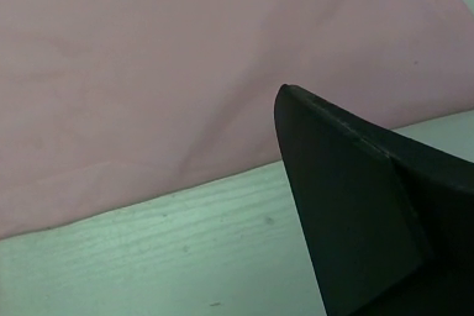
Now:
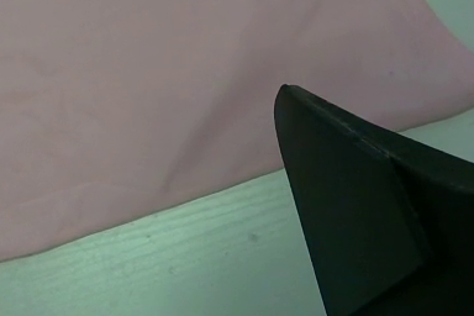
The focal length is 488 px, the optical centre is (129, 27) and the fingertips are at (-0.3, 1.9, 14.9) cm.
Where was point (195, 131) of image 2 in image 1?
[214, 115]
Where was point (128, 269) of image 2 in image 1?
[144, 246]
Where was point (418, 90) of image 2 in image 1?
[442, 80]
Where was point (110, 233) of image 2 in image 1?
[127, 211]
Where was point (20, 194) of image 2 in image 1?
[41, 170]
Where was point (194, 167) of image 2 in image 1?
[212, 150]
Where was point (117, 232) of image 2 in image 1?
[134, 210]
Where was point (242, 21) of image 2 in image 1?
[264, 9]
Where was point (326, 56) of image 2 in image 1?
[348, 44]
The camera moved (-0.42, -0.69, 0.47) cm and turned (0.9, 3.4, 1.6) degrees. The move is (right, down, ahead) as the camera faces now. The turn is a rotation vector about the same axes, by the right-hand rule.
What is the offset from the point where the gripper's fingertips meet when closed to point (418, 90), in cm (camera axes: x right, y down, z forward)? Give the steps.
Same point in image 1: (442, 80)
Lens distortion: too large to triangulate
Depth ≈ 28.7 cm
Right of the camera ≈ 17.2 cm
Down from the camera ≈ 3.7 cm
Offset = (right, down, depth) - fingertips = (17.2, 3.7, 28.7) - (-0.3, 1.9, 14.9) = (17.5, 1.8, 13.8) cm
Would closing now pinch that exact spot? no
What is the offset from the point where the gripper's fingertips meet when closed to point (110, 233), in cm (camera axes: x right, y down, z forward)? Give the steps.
Same point in image 1: (127, 211)
Lens distortion: small, but the shift is too small to rely on once the turn is undone
Depth ≈ 31.0 cm
Right of the camera = (x - centre x) · depth / focal length = (110 - 129) · 31.0 / 488 = -1.2 cm
Down from the camera = (y - centre y) · depth / focal length = (233 - 27) · 31.0 / 488 = 13.1 cm
Offset = (right, down, depth) - fingertips = (-1.2, 13.1, 31.0) - (-0.3, 1.9, 14.9) = (-0.9, 11.2, 16.1) cm
Would closing now pinch that exact spot? no
